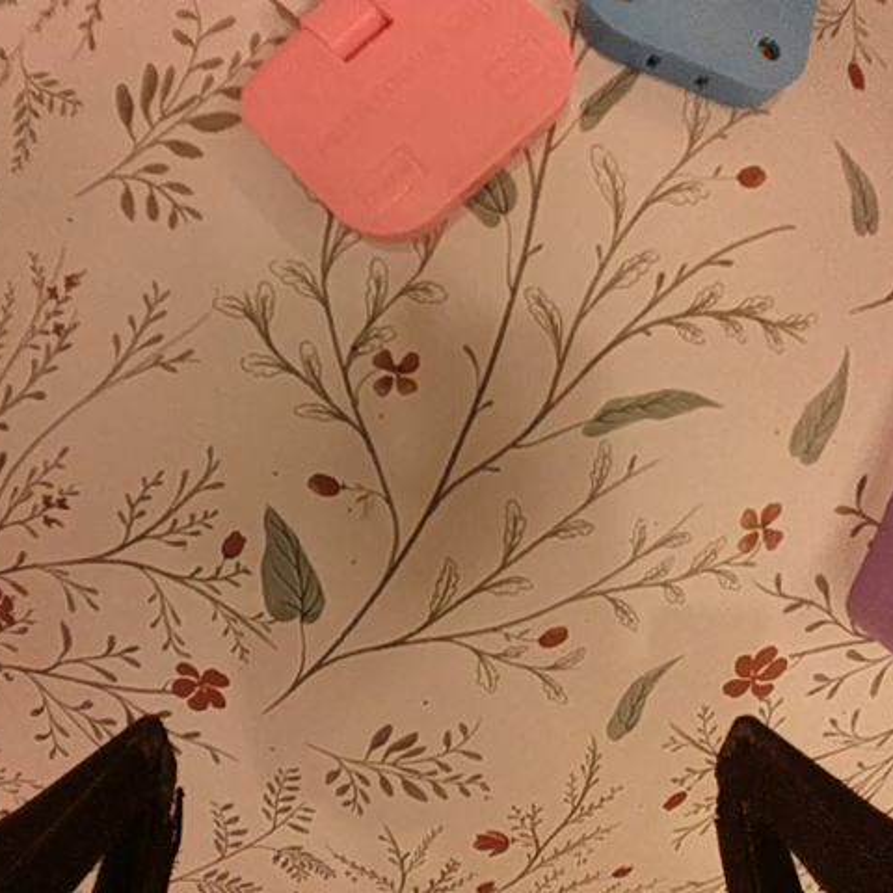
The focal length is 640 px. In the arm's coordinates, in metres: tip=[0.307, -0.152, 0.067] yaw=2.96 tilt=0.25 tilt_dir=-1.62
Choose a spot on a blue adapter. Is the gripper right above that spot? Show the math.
Blue adapter: at (733, 51)
Going straight down, the gripper lands at: (455, 592)
Offset right in the picture ≈ 0.063 m
Offset up in the picture ≈ 0.134 m
Picture right, in the arm's axes = (cos(yaw), sin(yaw)) = (cos(2.96), sin(2.96)) = (-0.984, 0.181)
Picture up, in the arm's axes = (-sin(yaw), cos(yaw)) = (-0.181, -0.984)
Move = offset right · picture right + offset up · picture up = 0.063 · (-0.984, 0.181) + 0.134 · (-0.181, -0.984) = (-0.086, -0.120) m
Target = tip + move = (0.307, -0.152) + (-0.086, -0.120) = (0.221, -0.272) m
Length of the move = √((-0.086)² + (-0.120)²) = 0.148 m
Lined up (within 0.02 m)? 0.148 ≥ 0.02, so no
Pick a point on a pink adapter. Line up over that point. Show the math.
Pink adapter: at (395, 103)
Going straight down, the gripper lands at: (455, 592)
Offset right in the picture ≈ -0.013 m
Offset up in the picture ≈ 0.116 m
Picture right, in the arm's axes = (cos(yaw), sin(yaw)) = (cos(2.96), sin(2.96)) = (-0.984, 0.181)
Picture up, in the arm's axes = (-sin(yaw), cos(yaw)) = (-0.181, -0.984)
Move = offset right · picture right + offset up · picture up = -0.013 · (-0.984, 0.181) + 0.116 · (-0.181, -0.984) = (-0.008, -0.116) m
Target = tip + move = (0.307, -0.152) + (-0.008, -0.116) = (0.299, -0.268) m
Length of the move = √((-0.008)² + (-0.116)²) = 0.116 m
Lined up before moving (within 0.02 m)? 0.116 ≥ 0.02, so no
